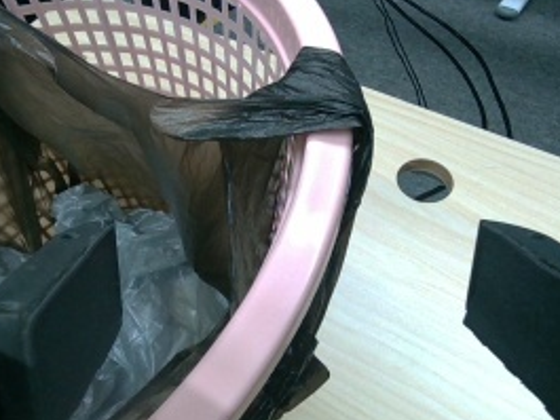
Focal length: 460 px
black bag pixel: (x=273, y=104)
